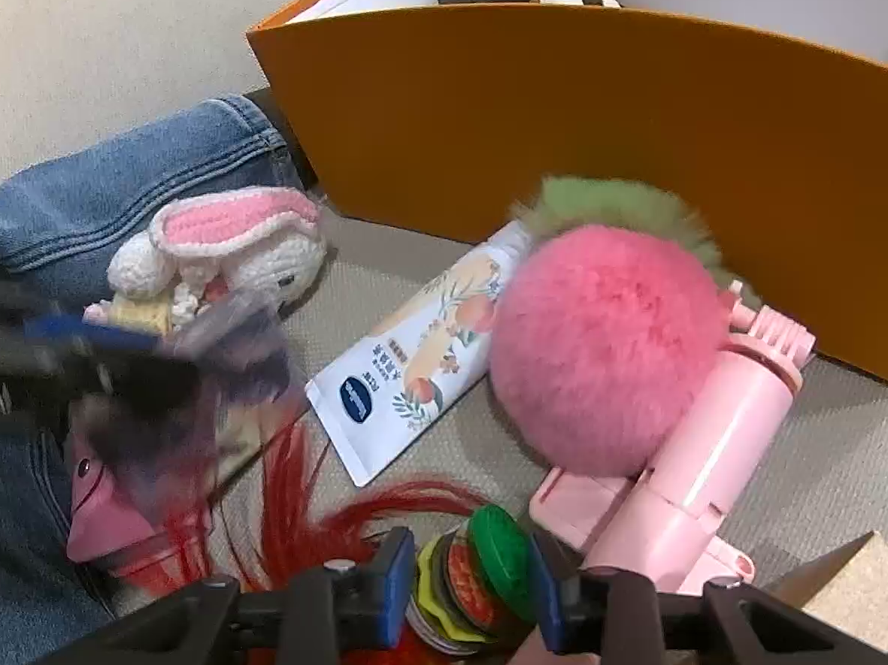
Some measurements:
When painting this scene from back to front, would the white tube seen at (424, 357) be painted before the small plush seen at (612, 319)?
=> yes
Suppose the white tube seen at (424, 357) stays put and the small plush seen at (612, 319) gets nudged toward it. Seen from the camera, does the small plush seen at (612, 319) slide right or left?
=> left
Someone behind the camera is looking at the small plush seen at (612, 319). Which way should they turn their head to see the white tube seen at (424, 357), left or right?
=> left
